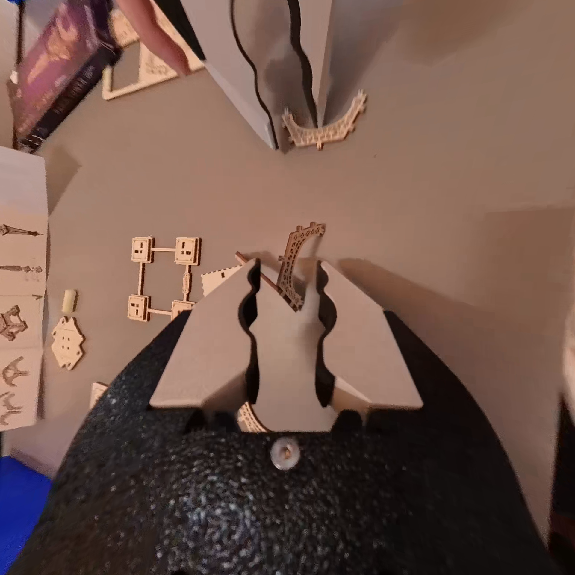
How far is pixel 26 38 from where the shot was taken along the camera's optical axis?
13.13 inches

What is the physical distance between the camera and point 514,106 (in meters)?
0.137

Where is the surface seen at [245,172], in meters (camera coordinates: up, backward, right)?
(0.097, -0.203, -0.035)

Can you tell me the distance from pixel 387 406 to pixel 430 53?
210mm

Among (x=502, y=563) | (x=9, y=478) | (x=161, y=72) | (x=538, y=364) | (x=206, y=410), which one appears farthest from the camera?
(x=9, y=478)

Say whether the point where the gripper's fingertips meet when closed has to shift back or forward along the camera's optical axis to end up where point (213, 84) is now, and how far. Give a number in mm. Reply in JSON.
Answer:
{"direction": "forward", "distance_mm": 62}

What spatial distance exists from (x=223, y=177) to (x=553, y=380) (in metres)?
0.261

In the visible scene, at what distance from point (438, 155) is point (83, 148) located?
36.9 cm

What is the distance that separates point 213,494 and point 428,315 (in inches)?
5.93

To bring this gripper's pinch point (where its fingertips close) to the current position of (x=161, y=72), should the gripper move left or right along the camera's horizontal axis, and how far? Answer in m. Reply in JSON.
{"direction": "left", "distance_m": 0.123}

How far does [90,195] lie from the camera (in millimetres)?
278

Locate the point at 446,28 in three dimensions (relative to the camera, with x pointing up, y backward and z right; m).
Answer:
(0.160, -0.149, 0.098)

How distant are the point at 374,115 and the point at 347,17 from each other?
76 mm

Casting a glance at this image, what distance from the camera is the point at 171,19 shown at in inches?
4.54

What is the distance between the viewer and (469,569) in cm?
3.7

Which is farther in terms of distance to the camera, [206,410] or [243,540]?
[206,410]

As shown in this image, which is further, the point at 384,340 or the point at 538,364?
the point at 538,364

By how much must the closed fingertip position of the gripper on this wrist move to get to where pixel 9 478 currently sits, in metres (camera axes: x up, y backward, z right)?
(-0.247, -0.141, -0.339)

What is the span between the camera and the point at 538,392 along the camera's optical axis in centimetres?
13.3

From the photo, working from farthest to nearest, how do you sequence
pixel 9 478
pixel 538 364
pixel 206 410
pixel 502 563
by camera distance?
pixel 9 478
pixel 538 364
pixel 206 410
pixel 502 563

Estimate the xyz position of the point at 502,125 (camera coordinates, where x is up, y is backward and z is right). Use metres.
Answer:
(0.093, -0.139, 0.124)

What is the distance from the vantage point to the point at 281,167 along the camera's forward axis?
0.191m

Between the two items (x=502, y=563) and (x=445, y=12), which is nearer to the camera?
(x=502, y=563)

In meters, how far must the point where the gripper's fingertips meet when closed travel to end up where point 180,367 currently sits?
0.094

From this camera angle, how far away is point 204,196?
0.717ft

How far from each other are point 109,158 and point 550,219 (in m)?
0.381

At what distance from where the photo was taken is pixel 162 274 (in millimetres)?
237
